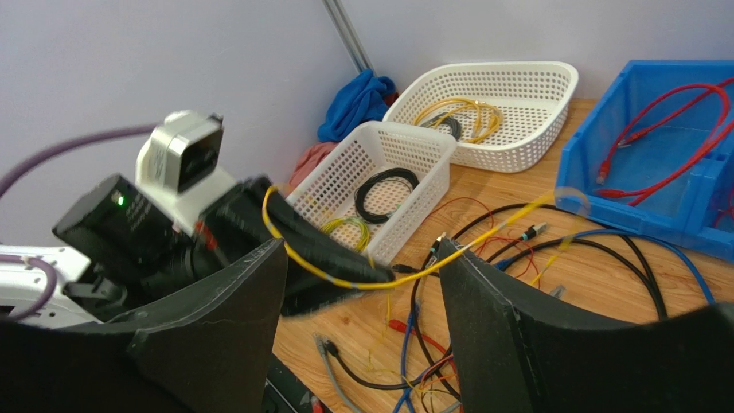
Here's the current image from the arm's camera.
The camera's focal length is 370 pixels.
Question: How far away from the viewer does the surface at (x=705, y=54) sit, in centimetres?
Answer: Depth: 53.4 centimetres.

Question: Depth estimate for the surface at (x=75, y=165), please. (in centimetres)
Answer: Roughly 66.1 centimetres.

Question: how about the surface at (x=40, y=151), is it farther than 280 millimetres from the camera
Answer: yes

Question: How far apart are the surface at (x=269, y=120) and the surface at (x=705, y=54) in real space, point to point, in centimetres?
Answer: roughly 80.1 centimetres

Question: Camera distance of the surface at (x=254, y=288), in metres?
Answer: I'd estimate 0.107 metres.

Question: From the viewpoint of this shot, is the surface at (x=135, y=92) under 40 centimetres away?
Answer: no

